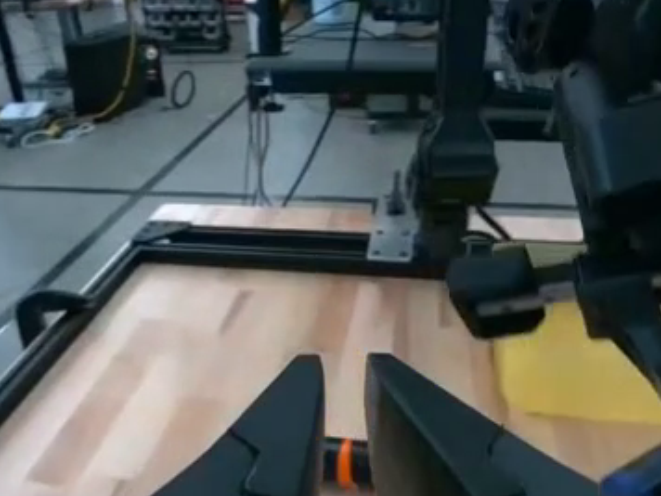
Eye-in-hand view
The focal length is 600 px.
**Tell me the distance from the viewpoint to the point at <186, 461>. Use a full sentence.**
Looking through the camera, the point at <186, 461> is about 0.45 m away.

**In this image, which is closer: the point at <311, 108> or the point at <38, 236>? Use a full sentence.**
Comparing the point at <311, 108> and the point at <38, 236>, the smaller distance from the camera belongs to the point at <38, 236>.

**Which has more distance from the camera: the point at <104, 335> or the point at <106, 452>? Use a full sentence.**
From the camera's viewpoint, the farther of the point at <106, 452> and the point at <104, 335> is the point at <104, 335>.

**distance camera the point at <331, 201>
Use a full sentence.**
The estimated depth of the point at <331, 201> from the camera is 2.99 m.

**How far is the point at <418, 4> from where the picture was taken? Tell me briefly.**
The point at <418, 4> sits 1.25 m from the camera.

